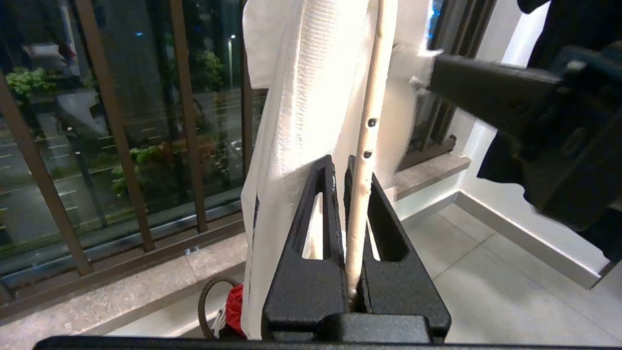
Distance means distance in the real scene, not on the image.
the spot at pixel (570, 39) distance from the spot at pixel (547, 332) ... 94.8 cm
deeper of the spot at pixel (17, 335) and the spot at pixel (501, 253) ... The spot at pixel (501, 253)
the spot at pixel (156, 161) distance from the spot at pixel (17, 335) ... 42.7 cm
